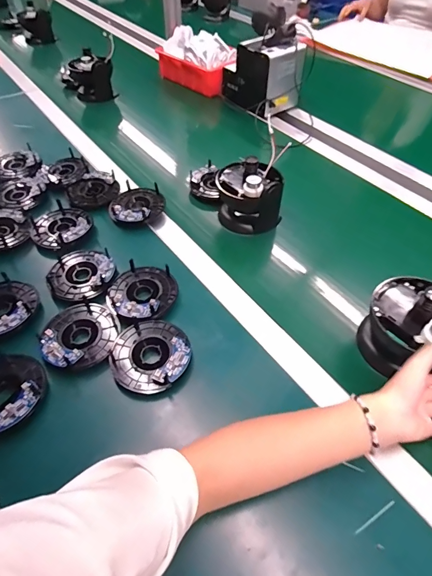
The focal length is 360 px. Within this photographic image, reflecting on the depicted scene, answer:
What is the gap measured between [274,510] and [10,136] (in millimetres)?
1036

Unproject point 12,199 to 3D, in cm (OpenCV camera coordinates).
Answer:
(-38.5, -16.7, 67.7)

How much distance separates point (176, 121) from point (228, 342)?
88.3cm

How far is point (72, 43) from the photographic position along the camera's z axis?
1.340 metres

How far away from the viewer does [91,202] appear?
2.211 ft

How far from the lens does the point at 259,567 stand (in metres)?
0.339

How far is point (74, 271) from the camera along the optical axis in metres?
0.566

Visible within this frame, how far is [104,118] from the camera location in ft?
3.429

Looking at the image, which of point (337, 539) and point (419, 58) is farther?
point (419, 58)

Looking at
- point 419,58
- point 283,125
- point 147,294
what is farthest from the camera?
point 419,58

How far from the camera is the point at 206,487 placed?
0.316m

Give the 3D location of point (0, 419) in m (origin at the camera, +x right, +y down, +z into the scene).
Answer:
(-0.244, 0.149, 0.404)

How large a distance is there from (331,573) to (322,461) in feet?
0.335

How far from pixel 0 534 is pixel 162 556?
0.124m

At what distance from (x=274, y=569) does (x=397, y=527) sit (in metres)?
0.131

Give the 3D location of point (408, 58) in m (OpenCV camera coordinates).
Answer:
(0.713, -0.849, 1.320)

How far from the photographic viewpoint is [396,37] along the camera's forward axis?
4.473 ft

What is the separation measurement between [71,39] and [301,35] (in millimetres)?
882

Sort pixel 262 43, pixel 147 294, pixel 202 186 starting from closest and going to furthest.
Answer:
1. pixel 147 294
2. pixel 202 186
3. pixel 262 43

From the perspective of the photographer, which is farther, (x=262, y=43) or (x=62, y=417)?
(x=262, y=43)

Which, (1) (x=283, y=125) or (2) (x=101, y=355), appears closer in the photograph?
(2) (x=101, y=355)

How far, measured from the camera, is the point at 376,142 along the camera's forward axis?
5.832 ft

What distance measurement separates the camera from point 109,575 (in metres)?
0.210
